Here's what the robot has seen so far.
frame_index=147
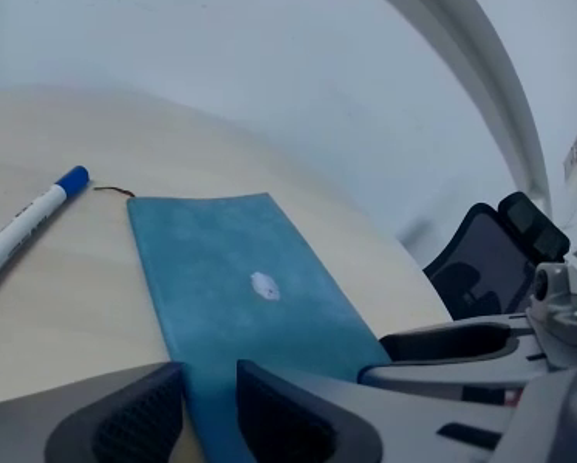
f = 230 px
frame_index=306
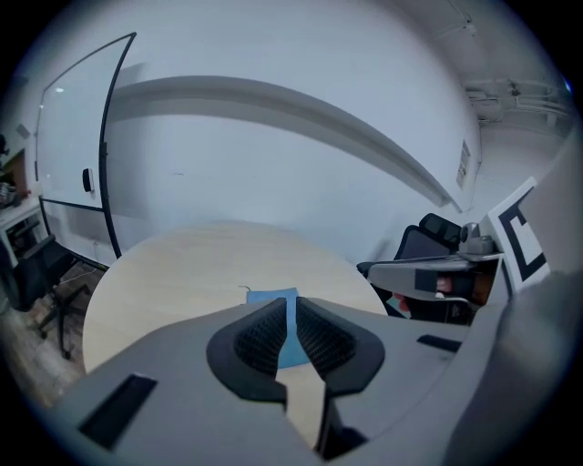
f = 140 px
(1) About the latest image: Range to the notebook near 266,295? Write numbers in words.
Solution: Thirty-nine centimetres.
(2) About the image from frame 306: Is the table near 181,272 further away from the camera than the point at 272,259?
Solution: Nope.
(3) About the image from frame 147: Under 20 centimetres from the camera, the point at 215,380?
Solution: Yep.
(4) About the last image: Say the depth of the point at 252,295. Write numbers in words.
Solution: Thirty-eight centimetres.
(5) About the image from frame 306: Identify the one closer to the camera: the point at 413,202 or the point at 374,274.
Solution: The point at 374,274.
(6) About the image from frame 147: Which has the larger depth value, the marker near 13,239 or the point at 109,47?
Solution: The point at 109,47.
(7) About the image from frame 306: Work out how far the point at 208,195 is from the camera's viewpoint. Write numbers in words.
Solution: Seventy-four centimetres.
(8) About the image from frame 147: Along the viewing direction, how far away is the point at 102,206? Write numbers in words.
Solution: Fifteen centimetres.
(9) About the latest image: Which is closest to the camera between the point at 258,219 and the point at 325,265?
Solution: The point at 325,265.
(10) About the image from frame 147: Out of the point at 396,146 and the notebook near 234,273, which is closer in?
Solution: The notebook near 234,273.
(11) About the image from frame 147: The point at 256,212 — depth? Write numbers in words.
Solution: Twenty-four centimetres.
